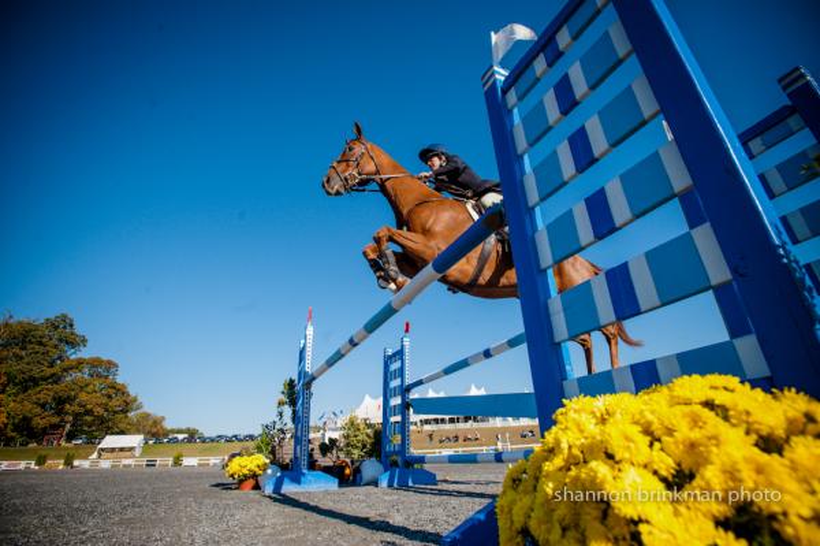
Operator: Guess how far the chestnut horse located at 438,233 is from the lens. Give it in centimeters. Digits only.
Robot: 348.8
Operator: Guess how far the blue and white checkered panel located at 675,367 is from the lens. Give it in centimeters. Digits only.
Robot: 135.0
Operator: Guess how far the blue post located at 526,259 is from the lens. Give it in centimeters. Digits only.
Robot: 174.2
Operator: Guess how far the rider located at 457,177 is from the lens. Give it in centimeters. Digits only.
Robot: 398.2
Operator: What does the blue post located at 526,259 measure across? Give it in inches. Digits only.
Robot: 3.5
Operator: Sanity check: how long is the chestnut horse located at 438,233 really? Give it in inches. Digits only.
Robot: 110.6
